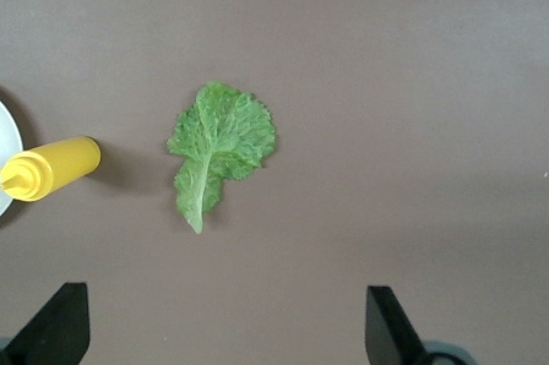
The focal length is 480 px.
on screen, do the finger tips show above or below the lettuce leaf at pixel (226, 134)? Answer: below
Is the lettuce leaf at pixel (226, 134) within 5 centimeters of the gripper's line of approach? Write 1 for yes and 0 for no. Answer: 1
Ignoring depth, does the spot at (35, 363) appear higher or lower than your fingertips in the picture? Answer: lower
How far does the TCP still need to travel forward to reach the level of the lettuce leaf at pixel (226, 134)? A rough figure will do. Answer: 40 centimeters
